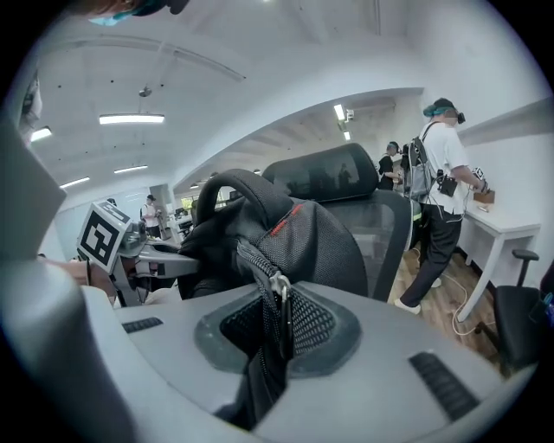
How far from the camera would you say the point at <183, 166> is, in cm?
389.3
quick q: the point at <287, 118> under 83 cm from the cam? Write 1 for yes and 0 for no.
0
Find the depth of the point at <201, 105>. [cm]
248.5
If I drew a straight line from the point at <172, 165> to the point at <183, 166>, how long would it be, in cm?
122.5
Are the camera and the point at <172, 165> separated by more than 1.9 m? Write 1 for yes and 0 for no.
1
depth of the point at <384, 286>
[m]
0.305
